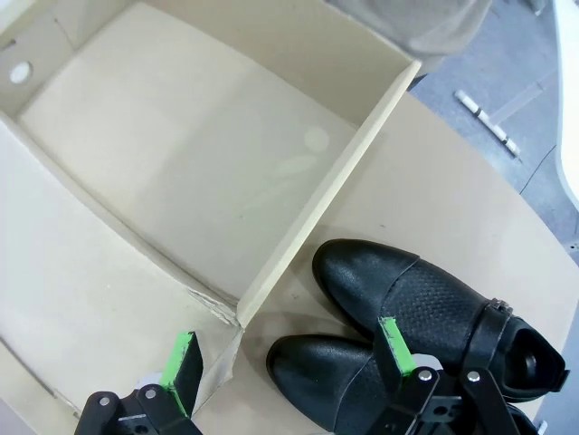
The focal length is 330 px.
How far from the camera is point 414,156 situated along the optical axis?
1.069ft

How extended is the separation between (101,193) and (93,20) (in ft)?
0.680

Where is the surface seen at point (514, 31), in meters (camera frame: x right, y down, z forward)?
(1.692, -1.475, 1.710)

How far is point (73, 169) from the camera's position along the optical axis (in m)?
0.266

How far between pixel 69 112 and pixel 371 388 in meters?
0.382

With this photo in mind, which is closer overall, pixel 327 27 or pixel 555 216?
pixel 327 27

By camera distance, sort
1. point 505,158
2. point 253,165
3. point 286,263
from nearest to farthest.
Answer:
point 286,263
point 253,165
point 505,158

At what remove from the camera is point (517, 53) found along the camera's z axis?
164.7 cm

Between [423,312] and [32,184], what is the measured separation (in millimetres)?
287

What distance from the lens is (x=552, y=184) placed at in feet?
4.784

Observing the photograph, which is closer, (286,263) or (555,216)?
(286,263)

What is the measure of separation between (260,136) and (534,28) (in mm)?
3019

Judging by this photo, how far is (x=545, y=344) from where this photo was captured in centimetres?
21.0

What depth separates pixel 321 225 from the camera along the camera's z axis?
0.967 ft

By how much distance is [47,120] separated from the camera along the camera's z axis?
269 mm

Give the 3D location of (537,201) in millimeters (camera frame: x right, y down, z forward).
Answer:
(1355, -146, 1417)

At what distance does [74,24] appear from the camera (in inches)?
9.83
